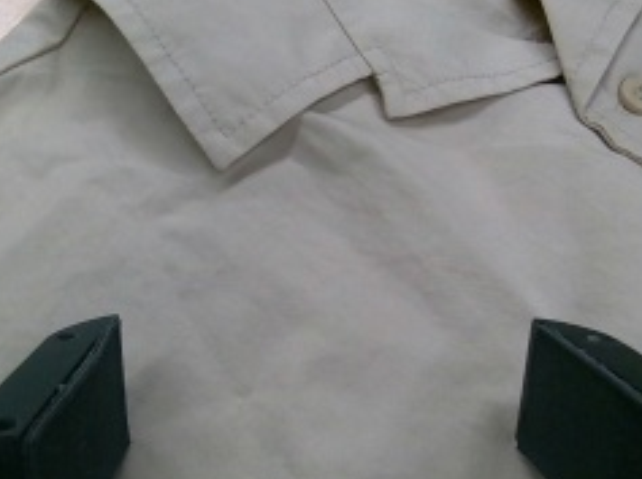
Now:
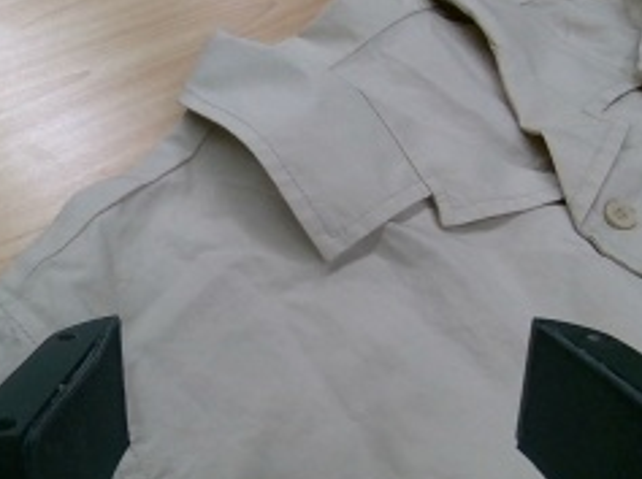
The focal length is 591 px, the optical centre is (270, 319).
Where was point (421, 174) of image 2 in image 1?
[357, 44]
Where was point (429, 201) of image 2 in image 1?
[369, 82]
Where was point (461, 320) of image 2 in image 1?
[407, 247]
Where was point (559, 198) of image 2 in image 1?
[556, 75]
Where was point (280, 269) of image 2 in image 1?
[158, 184]
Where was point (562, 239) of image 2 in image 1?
[557, 130]
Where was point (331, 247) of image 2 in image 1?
[225, 149]
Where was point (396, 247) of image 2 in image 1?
[319, 147]
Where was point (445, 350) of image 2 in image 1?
[381, 290]
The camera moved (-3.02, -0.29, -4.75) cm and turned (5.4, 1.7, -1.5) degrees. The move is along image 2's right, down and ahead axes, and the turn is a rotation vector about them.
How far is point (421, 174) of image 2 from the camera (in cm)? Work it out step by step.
In image 1: (357, 44)
Lens distortion: small
With the camera's turn undone = (357, 44) rotated by (-5.4, -1.7, 1.5) degrees = (342, 112)
Parallax in x = 342 - 421 = -79 px
Pixels from centre = 342 - 270 = 72 px
Depth = (focal length · move right - pixels from centre · move ahead) / parallax = (591 · (-3.02) - 72 · (-4.75)) / (-79) = (-1784.82 - (-342)) / (-79) = -1442.82 / (-79) = 18.3 cm
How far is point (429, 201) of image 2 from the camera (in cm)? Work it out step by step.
In image 1: (369, 82)
Lens distortion: small
With the camera's turn undone = (369, 82) rotated by (-5.4, -1.7, 1.5) degrees = (353, 148)
Parallax in x = 353 - 429 = -76 px
Pixels from centre = 353 - 270 = 83 px
Depth = (focal length · move right - pixels from centre · move ahead) / parallax = (591 · (-3.02) - 83 · (-4.75)) / (-76) = (-1784.82 - (-394.25)) / (-76) = -1390.57 / (-76) = 18.3 cm
